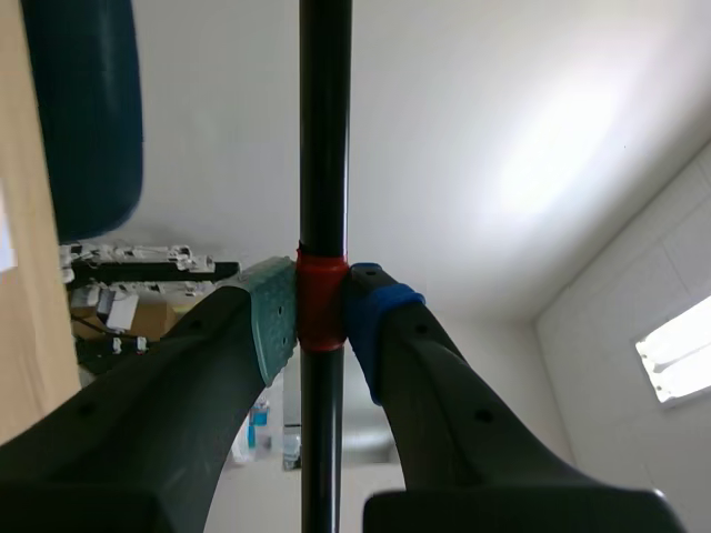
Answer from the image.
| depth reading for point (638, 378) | 6 feet |
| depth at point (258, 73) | 4 feet |
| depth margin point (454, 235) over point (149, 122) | 2 feet |
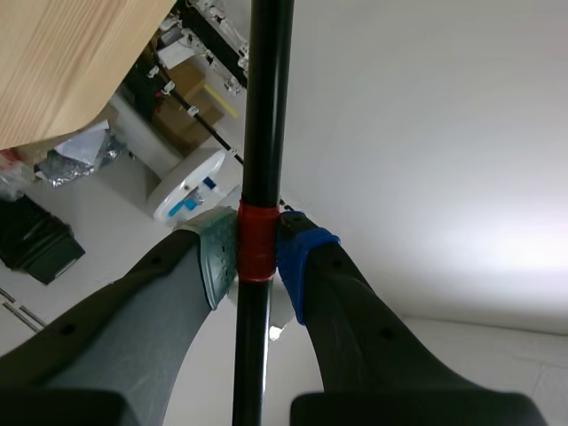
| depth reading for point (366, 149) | 6 feet |
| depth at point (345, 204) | 7 feet |
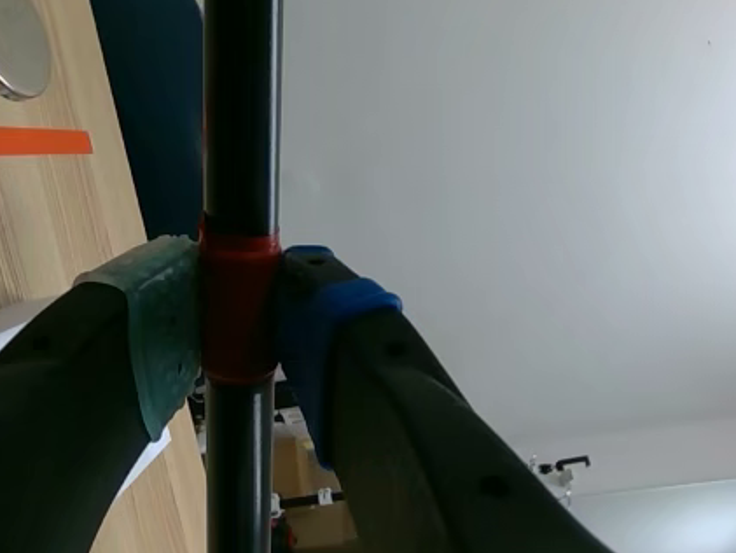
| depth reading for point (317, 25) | 4 feet |
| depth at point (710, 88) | 5 feet |
